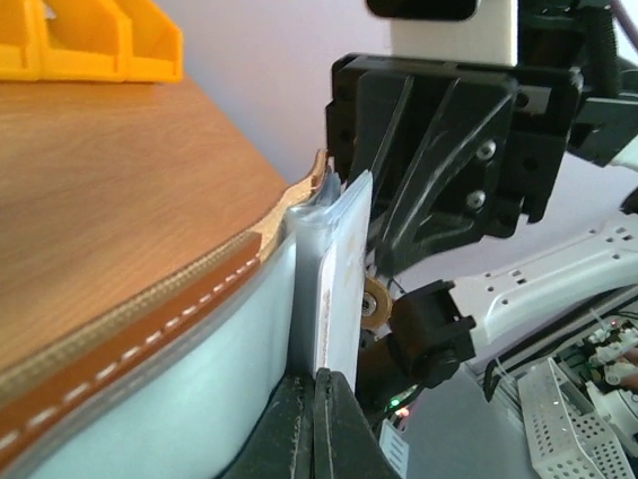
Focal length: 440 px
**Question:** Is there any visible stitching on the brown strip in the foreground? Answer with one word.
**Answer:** Yes

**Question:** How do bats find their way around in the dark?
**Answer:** Many bats make high-pitched sounds and listen for the echoes.

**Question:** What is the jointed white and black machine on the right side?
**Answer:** A robot arm

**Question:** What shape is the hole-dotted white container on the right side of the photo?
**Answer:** It is roughly rectangular, like an open box.

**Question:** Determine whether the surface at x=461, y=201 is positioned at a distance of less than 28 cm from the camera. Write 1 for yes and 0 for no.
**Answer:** 1

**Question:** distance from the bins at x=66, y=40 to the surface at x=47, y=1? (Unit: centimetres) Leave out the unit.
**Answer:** 4.5

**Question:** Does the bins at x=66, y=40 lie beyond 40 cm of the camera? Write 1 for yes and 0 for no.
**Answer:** 1

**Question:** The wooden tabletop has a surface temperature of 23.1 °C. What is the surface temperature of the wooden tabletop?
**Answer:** 23.1 °C

